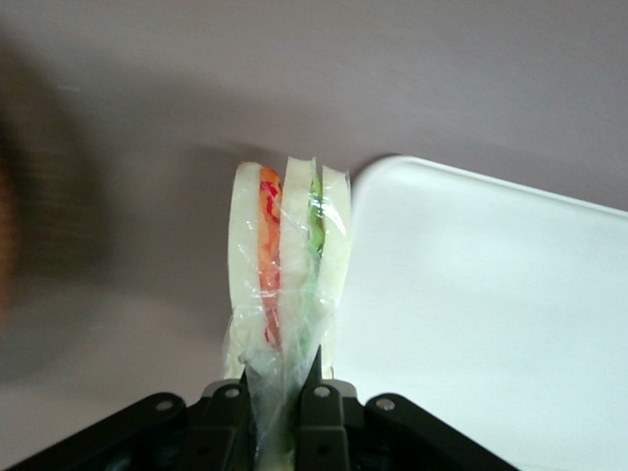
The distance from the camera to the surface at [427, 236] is 10 in.
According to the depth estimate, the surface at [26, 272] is 10 in from the camera.
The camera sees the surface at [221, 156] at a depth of 10 in.
